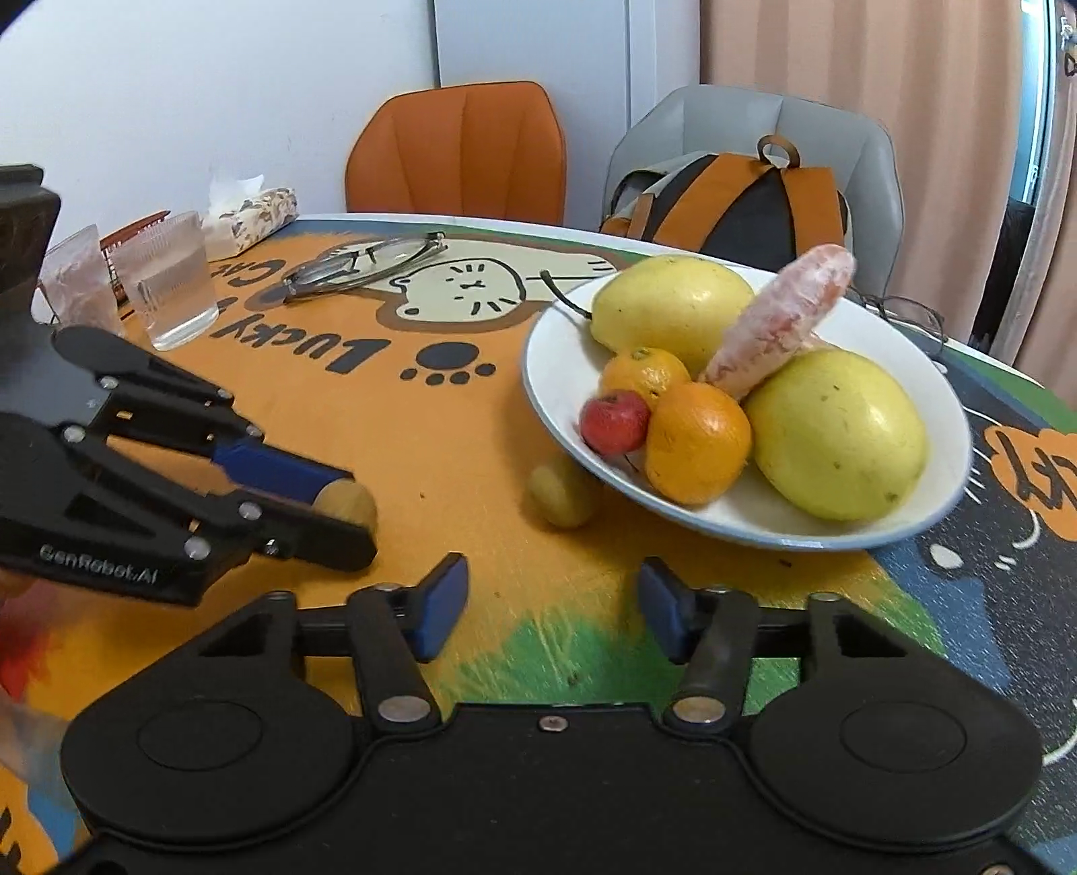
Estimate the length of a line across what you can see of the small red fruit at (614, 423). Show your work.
Actual span: about 2.3 cm
Edge pixels: (605, 395), (625, 454)
Span in the image = sqrt((625 - 605)^2 + (454 - 395)^2) = 62 px
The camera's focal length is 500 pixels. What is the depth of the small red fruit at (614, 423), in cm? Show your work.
Depth = focal length * actual span / span in the image = 500 * 2.3 / 62 = 18.5 cm
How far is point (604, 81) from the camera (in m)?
0.82
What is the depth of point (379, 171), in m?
0.91
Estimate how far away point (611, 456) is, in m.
0.19
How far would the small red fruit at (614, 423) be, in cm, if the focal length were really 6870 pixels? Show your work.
Depth = focal length * actual span / span in the image = 6870 * 2.3 / 62 = 254.9 cm
